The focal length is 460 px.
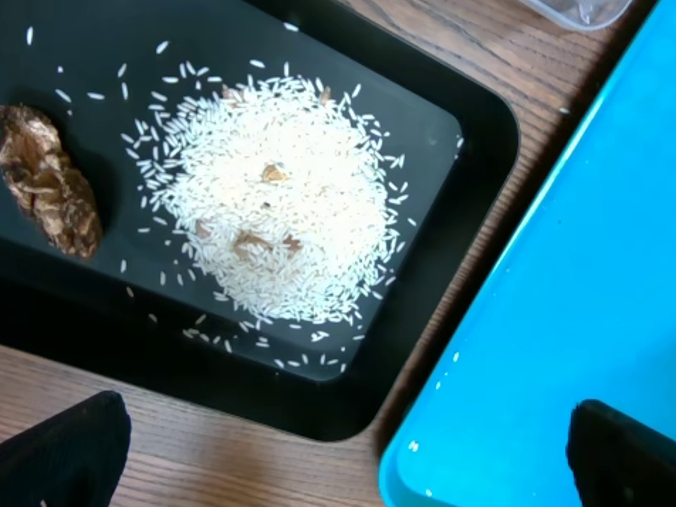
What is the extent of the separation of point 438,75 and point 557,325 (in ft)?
0.552

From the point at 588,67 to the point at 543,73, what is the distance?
0.025 meters

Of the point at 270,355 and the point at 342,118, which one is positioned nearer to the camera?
the point at 342,118

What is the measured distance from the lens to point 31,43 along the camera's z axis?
0.657 feet

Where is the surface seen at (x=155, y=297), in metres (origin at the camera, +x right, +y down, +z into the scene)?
(-0.094, 0.023, 0.240)

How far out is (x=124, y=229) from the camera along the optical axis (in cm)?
22.8

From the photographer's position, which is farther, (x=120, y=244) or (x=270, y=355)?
(x=270, y=355)

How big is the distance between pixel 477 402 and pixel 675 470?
0.765ft

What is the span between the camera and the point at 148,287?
239mm

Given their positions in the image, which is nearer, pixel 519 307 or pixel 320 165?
pixel 320 165

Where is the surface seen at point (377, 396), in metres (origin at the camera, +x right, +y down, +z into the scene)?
(0.020, 0.075, 0.240)

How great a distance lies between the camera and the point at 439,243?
0.237 metres

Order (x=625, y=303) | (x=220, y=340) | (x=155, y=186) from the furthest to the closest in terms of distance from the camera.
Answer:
(x=625, y=303)
(x=220, y=340)
(x=155, y=186)

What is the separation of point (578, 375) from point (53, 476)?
297mm

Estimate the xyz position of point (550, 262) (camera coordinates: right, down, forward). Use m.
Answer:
(0.123, 0.005, 0.262)

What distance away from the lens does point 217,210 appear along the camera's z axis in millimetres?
227

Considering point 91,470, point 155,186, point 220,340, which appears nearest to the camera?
point 91,470

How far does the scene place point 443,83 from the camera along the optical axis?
206 mm

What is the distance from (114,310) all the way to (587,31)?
0.281 metres

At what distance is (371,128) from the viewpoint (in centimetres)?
22.8

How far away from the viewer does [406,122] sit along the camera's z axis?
23.0 centimetres

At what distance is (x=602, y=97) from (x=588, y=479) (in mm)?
202

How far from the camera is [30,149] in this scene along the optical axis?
7.91 inches
